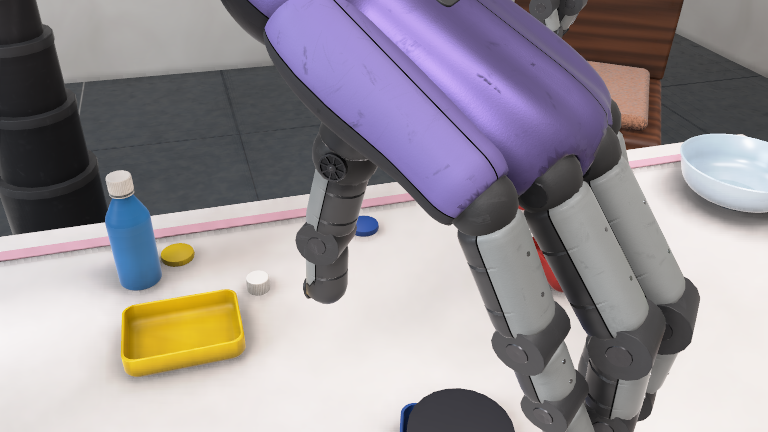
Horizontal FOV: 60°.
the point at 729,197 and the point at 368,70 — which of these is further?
the point at 729,197

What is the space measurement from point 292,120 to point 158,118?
0.55 meters

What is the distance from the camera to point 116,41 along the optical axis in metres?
3.00

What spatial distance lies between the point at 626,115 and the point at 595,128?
1.49 m

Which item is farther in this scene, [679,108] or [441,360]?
[679,108]

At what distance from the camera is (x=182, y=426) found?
22.25 inches

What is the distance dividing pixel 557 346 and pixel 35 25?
1.06 metres

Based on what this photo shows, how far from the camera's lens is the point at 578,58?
0.30 metres

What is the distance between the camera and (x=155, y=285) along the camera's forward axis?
0.72 metres

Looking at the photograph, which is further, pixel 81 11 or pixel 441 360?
pixel 81 11

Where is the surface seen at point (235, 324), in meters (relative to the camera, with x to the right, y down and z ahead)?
(-0.148, 0.108, 0.664)

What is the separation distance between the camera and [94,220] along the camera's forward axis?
1.23 m

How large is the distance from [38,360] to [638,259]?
560 millimetres

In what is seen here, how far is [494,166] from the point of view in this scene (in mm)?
236

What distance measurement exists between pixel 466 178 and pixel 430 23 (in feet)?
0.22

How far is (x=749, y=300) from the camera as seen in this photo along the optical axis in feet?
2.36

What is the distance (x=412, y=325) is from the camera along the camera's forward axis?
0.68 metres

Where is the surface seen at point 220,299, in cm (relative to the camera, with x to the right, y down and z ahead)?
(-16.7, 8.5, 68.2)

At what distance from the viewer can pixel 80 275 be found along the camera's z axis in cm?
72.9

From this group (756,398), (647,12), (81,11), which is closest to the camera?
(756,398)

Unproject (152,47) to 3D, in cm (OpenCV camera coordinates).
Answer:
(-106.5, -77.5, 306.5)

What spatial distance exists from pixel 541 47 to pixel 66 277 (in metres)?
0.62

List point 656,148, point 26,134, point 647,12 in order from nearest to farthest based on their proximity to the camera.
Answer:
point 656,148
point 26,134
point 647,12
